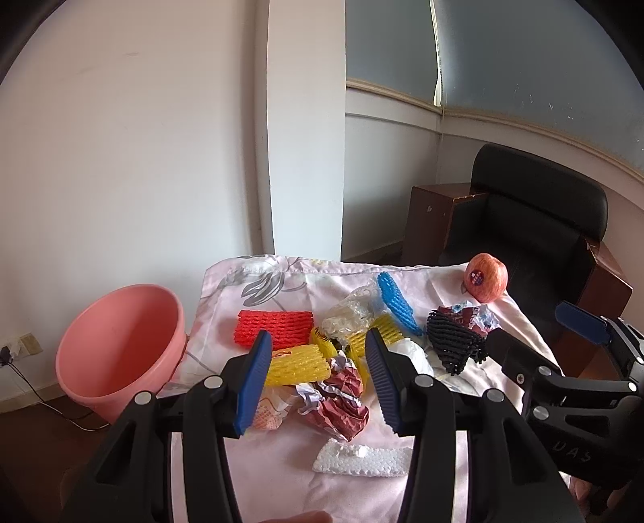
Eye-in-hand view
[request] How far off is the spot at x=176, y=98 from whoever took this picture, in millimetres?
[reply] around 476 millimetres
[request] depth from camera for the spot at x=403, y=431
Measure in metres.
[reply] around 0.064 metres
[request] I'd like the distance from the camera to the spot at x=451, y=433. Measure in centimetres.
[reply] around 5.1 centimetres
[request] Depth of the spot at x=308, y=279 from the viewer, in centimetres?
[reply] around 39.8 centimetres
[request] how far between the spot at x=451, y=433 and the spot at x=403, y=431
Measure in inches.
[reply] around 0.7 inches
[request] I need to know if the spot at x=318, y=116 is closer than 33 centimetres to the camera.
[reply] no
